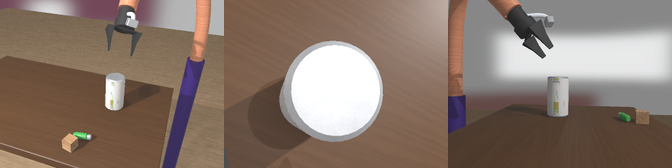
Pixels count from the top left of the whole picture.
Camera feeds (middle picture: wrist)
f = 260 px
viewer distance to point 401,86 ... 31 cm
camera-nearest of point 433,32 and the can at 332,91 ... the can at 332,91
distance from point 439,8 to the can at 332,91 ... 24 cm
nearer item, point 251,146 vs point 439,8 ... point 251,146
depth reading for point 273,78 ... 28 cm
point 253,30 camera distance ... 28 cm
3D distance between point 391,150 and point 433,32 ... 16 cm
point 391,150 observed depth ... 30 cm
